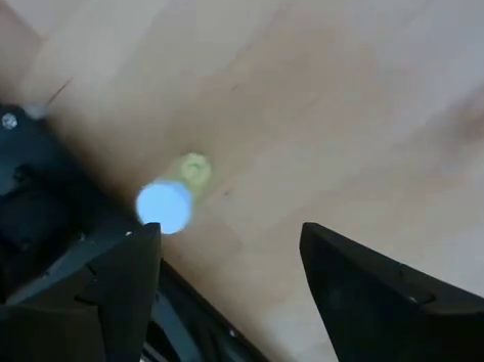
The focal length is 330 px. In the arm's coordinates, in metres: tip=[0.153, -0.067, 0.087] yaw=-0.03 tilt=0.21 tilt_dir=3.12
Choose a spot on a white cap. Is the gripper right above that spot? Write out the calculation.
White cap: at (163, 204)
Spot straight below the gripper: (251, 155)
Gap right in the image ≈ -0.038 m
Gap up in the image ≈ -0.009 m
Image right, in the arm's axes = (cos(yaw), sin(yaw)) = (cos(-0.03), sin(-0.03)) = (1.000, -0.030)
Image up, in the arm's axes = (-sin(yaw), cos(yaw)) = (0.030, 1.000)
Move = gap right × image right + gap up × image up = -0.038 × (1.000, -0.030) + (-0.009) × (0.030, 1.000) = (-0.038, -0.008) m
Goal = tip + move = (0.153, -0.067) + (-0.038, -0.008) = (0.115, -0.075) m
Distance to move = √((-0.038)² + (-0.008)²) = 0.039 m
Lined up (within 0.02 m)? 0.039 ≥ 0.02, so no
